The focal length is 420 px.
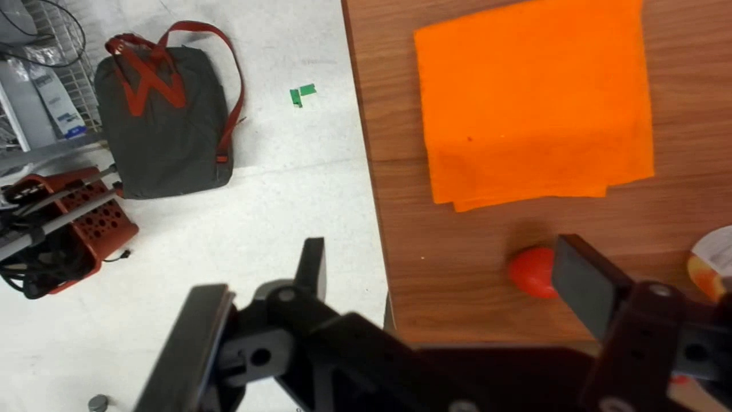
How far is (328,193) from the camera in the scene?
1179mm

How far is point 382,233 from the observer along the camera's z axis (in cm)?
39.2

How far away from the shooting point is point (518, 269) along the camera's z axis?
1.165 feet

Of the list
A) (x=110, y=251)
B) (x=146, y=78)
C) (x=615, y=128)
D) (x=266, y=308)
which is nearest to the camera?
(x=266, y=308)

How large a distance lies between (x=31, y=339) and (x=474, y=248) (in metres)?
1.979

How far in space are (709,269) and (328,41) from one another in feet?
3.003

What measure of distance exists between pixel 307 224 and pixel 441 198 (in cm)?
91.6

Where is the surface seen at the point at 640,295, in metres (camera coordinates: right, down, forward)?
(0.075, 0.024, 0.115)

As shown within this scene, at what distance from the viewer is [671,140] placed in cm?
31.4

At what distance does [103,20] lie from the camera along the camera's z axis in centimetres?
110.7

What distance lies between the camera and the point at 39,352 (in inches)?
66.07

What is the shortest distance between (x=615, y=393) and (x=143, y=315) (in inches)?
66.82

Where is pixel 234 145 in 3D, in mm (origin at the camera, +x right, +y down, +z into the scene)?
(-377, -175, 1179)

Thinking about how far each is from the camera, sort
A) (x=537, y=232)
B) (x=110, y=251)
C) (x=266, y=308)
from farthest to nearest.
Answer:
(x=110, y=251)
(x=537, y=232)
(x=266, y=308)

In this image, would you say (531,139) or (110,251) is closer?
(531,139)

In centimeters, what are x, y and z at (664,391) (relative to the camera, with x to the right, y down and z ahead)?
(5.1, 3.2, 7.3)

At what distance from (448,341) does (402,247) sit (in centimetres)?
10.9

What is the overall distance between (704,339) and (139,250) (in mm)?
1543

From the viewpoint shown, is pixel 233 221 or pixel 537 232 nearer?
pixel 537 232

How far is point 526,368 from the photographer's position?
0.294 ft

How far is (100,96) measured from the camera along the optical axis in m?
1.039

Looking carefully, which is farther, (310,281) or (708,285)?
(708,285)

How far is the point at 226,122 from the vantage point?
109.5cm
